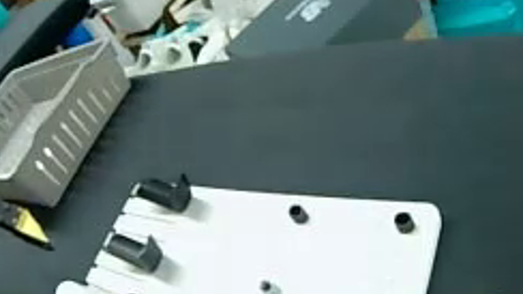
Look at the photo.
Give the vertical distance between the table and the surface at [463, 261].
0.000 m
